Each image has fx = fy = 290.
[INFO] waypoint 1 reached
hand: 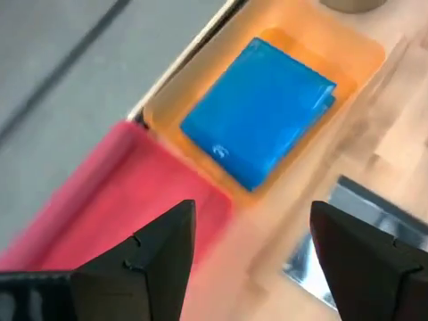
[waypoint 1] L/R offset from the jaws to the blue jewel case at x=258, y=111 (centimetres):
right: 3
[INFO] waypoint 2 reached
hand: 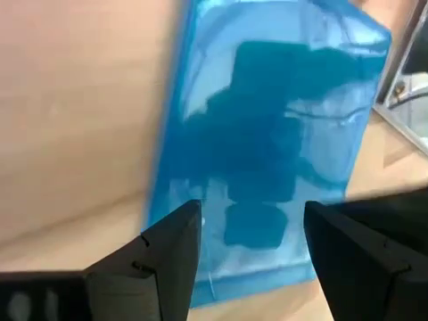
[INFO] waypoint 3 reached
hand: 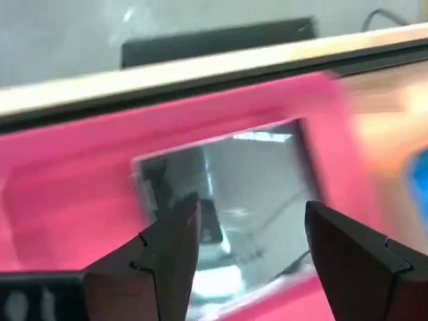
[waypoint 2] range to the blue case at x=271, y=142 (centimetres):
16
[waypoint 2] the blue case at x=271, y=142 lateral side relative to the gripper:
right
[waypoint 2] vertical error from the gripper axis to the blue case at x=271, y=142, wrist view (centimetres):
up: 1
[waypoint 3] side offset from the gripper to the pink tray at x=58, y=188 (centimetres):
left: 13
